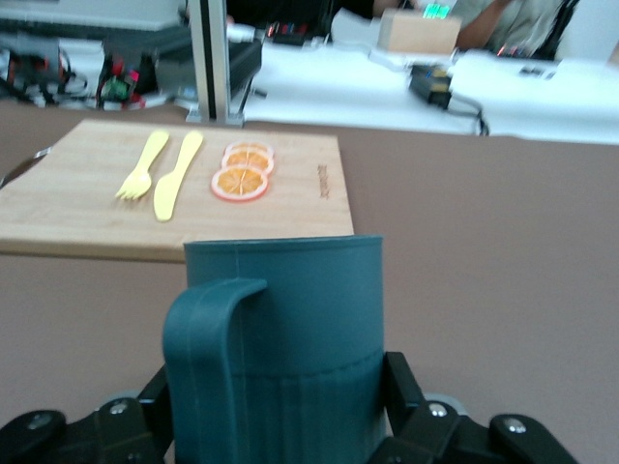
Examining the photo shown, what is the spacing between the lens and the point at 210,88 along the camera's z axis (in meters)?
0.508

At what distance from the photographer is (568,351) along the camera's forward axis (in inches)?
10.62

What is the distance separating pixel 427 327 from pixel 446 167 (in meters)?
0.283

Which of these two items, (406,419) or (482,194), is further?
(482,194)

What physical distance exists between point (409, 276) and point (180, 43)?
0.651m

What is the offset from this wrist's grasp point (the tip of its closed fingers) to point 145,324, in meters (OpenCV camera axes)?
(-0.106, -0.001, 0.095)

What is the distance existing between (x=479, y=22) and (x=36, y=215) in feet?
5.194

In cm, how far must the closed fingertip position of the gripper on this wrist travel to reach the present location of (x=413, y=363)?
11.9

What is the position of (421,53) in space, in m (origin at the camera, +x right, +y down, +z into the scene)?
(0.308, -0.517, 1.055)

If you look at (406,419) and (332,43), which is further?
(332,43)

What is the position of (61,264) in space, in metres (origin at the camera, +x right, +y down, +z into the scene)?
(-0.201, 0.023, 0.298)

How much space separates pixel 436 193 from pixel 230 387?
1.265 feet

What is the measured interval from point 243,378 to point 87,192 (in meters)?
0.320

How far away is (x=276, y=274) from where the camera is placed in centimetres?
10.8

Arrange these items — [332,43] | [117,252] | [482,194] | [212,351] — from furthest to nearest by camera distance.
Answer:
[332,43]
[482,194]
[117,252]
[212,351]

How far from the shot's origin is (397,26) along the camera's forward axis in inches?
39.58

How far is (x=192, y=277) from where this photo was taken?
12.0 centimetres

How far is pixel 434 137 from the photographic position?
57.0cm

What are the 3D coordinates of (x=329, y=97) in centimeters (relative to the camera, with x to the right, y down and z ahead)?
(3.1, -25.8, 69.3)

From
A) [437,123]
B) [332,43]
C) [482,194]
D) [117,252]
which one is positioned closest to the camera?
[117,252]

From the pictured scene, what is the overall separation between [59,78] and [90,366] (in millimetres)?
606

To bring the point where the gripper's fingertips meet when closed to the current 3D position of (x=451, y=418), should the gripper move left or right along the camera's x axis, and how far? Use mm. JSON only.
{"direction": "right", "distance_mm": 49}

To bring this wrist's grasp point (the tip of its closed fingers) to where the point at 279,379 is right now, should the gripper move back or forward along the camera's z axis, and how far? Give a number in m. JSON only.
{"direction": "back", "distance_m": 0.054}

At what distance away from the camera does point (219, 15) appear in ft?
1.538

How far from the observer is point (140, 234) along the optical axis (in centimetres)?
31.2

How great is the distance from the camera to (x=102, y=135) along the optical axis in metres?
0.449

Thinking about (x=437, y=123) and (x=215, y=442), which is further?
(x=437, y=123)
